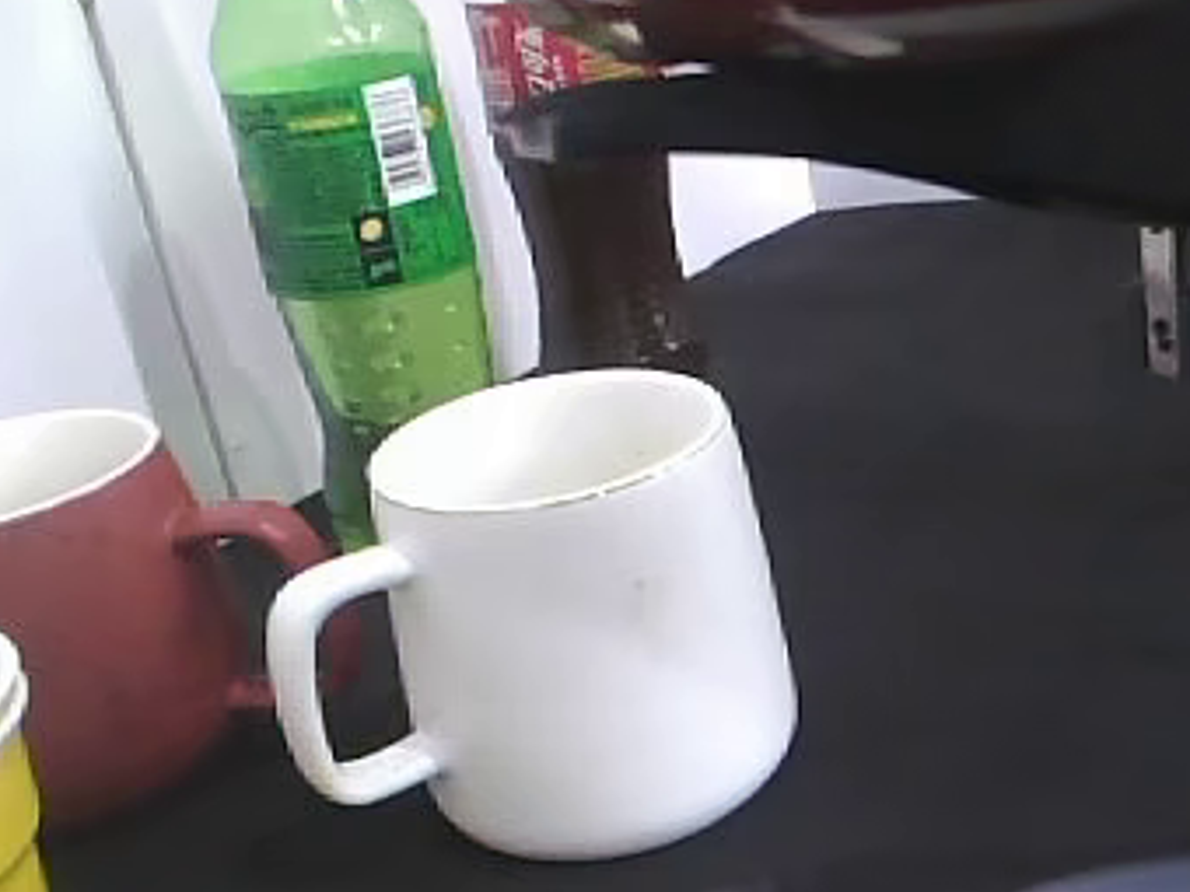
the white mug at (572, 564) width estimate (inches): 4.3
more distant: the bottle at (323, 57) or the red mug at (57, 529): bottle
